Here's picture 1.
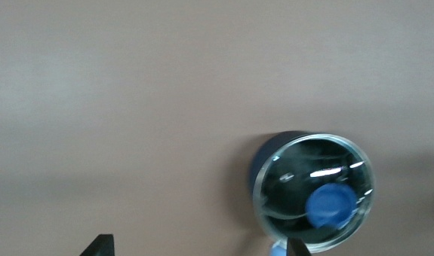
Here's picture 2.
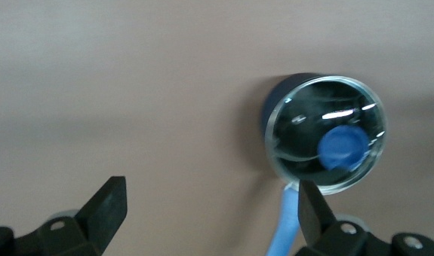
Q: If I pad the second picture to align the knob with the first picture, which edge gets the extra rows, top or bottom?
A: top
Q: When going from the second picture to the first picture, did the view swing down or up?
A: up
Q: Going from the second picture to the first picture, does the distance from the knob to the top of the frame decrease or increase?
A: increase
